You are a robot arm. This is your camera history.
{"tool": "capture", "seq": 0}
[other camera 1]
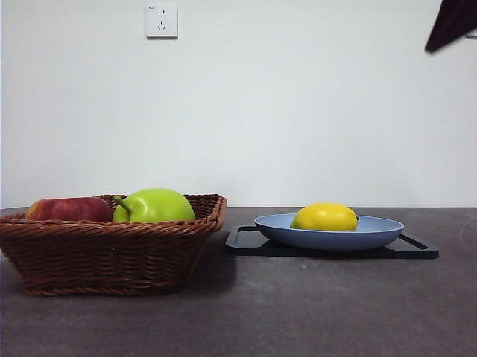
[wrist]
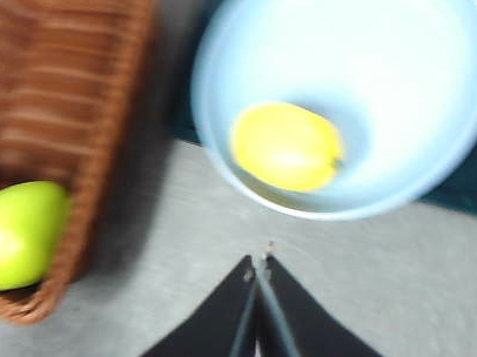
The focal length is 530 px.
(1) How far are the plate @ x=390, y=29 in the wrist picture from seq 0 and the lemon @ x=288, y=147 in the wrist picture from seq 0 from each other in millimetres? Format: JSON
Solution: {"result_mm": 121}
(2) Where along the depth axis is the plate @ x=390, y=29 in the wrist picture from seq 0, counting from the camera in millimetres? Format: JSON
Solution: {"result_mm": 361}
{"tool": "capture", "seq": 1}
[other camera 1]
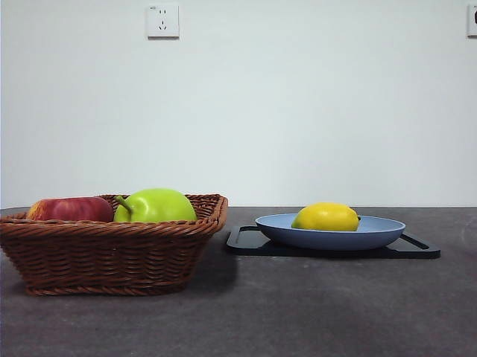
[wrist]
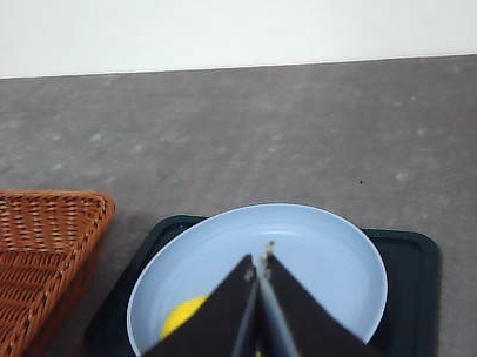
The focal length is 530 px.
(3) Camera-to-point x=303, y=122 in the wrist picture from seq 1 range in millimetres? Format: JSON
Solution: {"result_mm": 645}
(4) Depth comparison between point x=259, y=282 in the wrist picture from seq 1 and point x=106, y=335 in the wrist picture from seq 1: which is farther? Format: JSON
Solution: {"result": "point x=106, y=335 in the wrist picture from seq 1"}
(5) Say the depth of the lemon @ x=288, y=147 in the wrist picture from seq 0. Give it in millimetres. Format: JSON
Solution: {"result_mm": 318}
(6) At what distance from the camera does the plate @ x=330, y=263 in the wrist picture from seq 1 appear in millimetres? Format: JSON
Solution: {"result_mm": 435}
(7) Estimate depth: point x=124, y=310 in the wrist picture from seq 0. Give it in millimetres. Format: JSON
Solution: {"result_mm": 408}
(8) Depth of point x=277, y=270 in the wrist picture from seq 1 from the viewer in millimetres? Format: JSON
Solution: {"result_mm": 118}
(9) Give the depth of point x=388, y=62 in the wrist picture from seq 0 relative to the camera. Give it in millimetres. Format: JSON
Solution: {"result_mm": 358}
